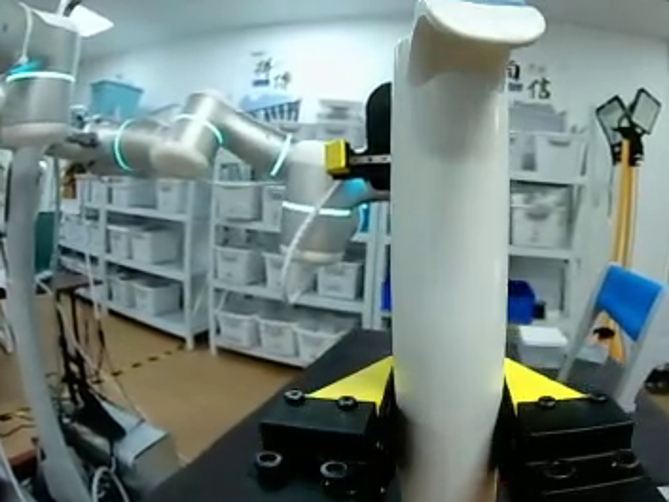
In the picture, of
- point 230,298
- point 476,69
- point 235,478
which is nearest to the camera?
point 476,69

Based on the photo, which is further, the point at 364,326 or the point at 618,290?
the point at 364,326

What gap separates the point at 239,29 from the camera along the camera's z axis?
3.189 metres

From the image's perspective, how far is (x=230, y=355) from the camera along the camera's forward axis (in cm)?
277.4

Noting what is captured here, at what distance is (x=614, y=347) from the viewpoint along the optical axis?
1679 mm

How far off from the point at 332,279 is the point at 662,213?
2.288 meters

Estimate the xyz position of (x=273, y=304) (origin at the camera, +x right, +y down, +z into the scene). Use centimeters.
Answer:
(-45.9, 38.8, 293.6)

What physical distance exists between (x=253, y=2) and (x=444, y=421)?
340.3 cm

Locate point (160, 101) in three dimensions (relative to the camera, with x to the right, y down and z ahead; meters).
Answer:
(-1.824, -1.383, 3.533)

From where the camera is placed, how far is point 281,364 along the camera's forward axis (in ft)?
8.812

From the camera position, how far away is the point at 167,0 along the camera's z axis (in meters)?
2.696

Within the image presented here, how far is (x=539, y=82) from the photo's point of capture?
7.664ft

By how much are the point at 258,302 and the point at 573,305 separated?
2.203m

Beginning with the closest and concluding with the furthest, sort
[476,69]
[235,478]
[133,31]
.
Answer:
[476,69] → [235,478] → [133,31]

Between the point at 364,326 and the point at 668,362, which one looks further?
the point at 364,326

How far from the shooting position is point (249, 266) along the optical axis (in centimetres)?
261.9

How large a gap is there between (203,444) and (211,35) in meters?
3.347

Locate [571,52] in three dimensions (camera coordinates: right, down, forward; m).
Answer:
(1.618, -1.439, 2.228)

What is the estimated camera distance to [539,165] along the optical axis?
195.0 centimetres

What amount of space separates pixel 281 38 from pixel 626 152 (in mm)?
2763

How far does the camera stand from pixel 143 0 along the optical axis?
2669 mm

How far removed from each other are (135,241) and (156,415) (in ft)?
5.469

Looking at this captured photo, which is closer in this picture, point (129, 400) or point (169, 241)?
point (129, 400)
